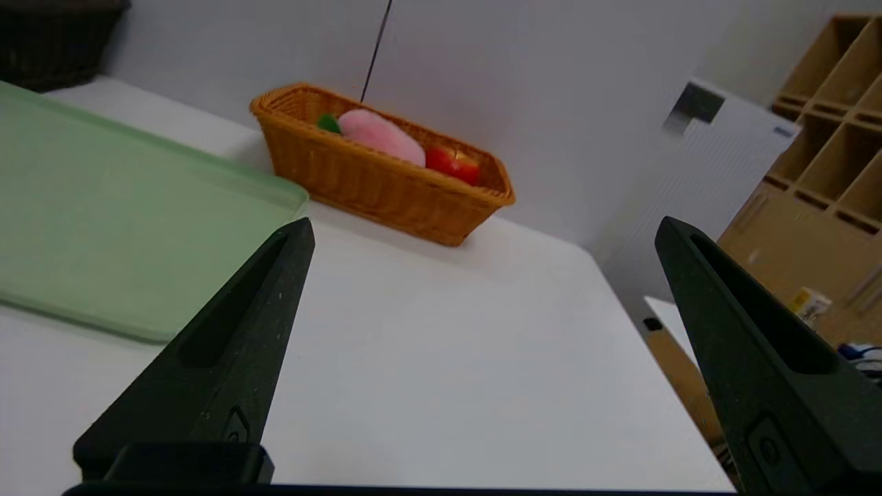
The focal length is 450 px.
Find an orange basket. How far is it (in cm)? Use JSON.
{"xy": [378, 176], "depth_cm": 47.5}
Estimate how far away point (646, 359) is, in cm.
47.7
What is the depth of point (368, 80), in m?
0.600
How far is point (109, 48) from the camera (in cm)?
57.5
